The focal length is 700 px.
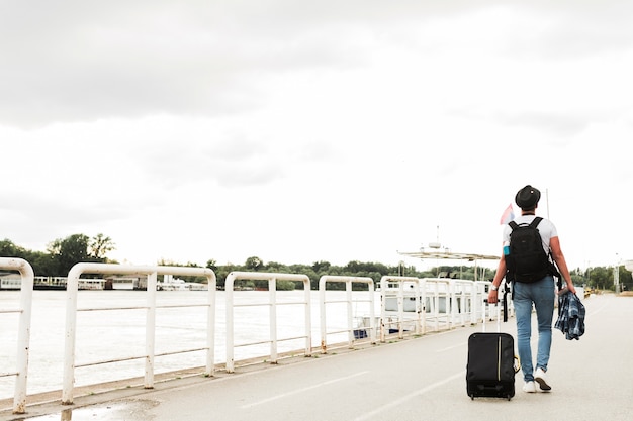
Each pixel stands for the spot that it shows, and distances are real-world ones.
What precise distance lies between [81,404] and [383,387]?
3221 mm

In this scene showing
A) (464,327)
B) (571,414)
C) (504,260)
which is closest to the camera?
(571,414)

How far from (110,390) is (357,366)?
3.65 meters

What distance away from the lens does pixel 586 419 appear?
5.81 metres

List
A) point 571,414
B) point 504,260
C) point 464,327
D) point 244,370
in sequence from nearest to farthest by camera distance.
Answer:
1. point 571,414
2. point 504,260
3. point 244,370
4. point 464,327

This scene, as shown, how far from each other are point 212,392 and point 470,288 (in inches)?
791

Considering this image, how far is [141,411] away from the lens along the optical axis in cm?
645

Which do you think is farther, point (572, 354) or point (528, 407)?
point (572, 354)

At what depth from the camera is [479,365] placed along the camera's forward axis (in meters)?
6.73

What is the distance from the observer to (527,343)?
7.04 meters

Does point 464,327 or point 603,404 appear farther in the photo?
point 464,327

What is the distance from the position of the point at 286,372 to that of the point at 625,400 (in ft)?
14.3

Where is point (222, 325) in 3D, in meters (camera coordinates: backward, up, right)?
(-42.09, -6.95, -5.64)

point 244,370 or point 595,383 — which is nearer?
point 595,383

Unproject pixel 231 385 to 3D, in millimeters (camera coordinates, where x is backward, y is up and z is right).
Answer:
(-8195, -2053, -1003)

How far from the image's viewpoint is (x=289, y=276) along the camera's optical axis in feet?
34.8

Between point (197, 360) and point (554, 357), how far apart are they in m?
13.0

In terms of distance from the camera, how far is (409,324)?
82.4ft

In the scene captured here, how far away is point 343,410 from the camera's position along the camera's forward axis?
6.37m

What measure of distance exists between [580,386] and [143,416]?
4724 mm

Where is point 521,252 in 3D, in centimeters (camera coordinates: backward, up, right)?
(-704, -43, 206)

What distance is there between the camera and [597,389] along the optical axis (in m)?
7.51

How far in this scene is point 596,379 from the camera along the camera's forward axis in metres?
8.33
